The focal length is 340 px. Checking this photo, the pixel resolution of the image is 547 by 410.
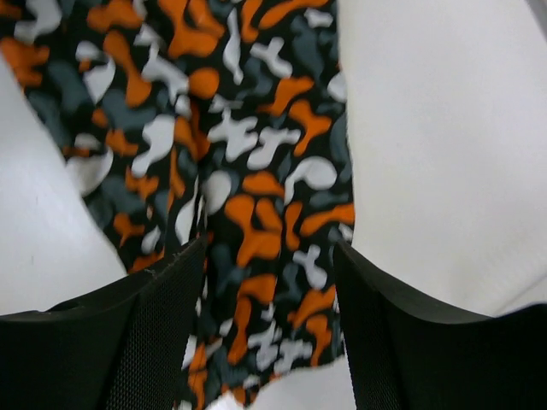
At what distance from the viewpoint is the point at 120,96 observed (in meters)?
0.293

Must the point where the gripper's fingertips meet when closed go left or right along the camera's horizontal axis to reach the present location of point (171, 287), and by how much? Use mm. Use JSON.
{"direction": "left", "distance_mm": 28}

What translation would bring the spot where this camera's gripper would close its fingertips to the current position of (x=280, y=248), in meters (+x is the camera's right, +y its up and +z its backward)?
(0.006, -0.023, -0.158)

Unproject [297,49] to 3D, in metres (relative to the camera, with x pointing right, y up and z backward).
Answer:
(0.015, 0.138, -0.302)

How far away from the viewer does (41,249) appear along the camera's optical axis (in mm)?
312

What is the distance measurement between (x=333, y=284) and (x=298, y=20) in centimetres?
23.8

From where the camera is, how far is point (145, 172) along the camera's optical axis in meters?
0.297

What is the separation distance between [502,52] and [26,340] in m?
0.460

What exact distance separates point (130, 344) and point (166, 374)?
0.098 ft

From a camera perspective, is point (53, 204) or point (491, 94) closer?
point (53, 204)

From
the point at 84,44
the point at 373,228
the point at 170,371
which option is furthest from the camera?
the point at 373,228

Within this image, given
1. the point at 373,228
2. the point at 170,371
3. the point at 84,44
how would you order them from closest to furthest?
the point at 170,371 < the point at 84,44 < the point at 373,228

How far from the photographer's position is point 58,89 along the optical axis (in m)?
0.291

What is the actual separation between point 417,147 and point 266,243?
7.63 inches

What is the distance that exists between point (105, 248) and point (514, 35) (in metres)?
0.483

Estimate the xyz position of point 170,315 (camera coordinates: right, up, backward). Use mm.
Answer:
(-34, -35, -104)

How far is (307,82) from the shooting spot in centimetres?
31.2

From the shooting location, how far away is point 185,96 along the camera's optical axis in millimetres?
297

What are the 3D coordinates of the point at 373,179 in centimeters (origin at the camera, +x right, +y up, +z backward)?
(9.7, 2.4, -35.3)

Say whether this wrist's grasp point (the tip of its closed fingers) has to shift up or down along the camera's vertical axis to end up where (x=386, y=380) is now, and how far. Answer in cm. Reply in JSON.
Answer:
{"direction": "down", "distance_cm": 2.0}

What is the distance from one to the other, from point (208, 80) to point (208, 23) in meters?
0.054

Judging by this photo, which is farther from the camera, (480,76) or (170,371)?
(480,76)

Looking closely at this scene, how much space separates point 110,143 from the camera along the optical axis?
301mm

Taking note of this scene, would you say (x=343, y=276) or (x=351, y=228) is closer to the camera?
(x=343, y=276)

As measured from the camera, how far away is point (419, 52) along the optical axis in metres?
0.349

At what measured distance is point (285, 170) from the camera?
0.315 m

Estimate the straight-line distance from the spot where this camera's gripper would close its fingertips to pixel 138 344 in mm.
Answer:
76
